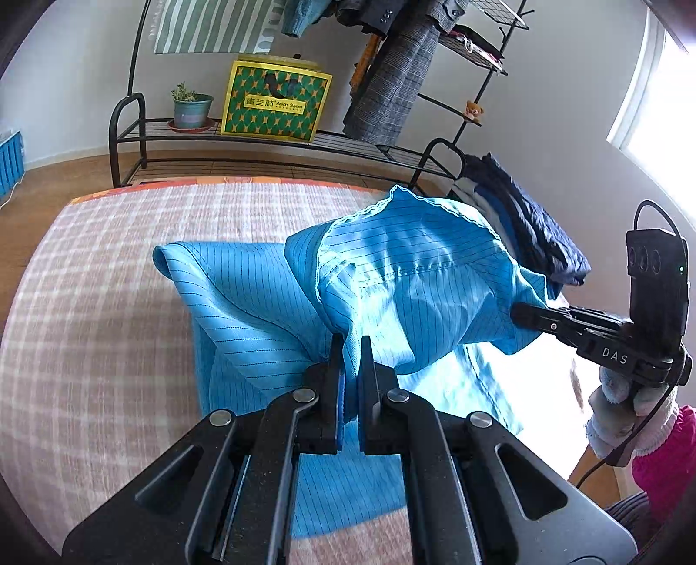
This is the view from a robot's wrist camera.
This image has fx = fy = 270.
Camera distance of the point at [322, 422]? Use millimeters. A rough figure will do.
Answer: ~70 millimetres
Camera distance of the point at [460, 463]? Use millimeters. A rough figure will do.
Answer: ~59 millimetres
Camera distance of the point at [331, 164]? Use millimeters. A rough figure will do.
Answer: ~1275 millimetres
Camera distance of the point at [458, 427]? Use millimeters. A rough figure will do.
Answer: ~67 millimetres
